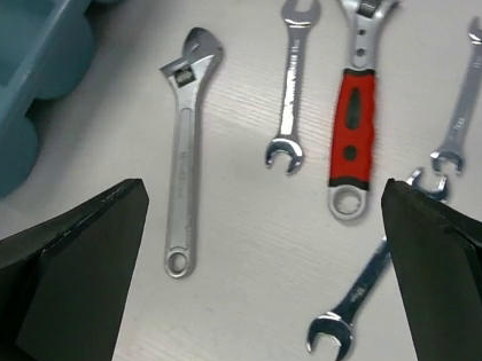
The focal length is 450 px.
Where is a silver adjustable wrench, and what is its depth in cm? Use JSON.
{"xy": [183, 163], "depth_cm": 42.1}
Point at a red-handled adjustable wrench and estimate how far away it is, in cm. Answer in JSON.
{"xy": [355, 117], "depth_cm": 38.1}
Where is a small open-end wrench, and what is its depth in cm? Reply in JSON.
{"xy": [366, 287], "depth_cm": 34.5}
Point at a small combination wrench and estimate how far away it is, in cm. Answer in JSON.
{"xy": [290, 94], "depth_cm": 41.9}
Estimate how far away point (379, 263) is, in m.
0.348
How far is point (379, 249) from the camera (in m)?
0.352
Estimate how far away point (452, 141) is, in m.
0.364
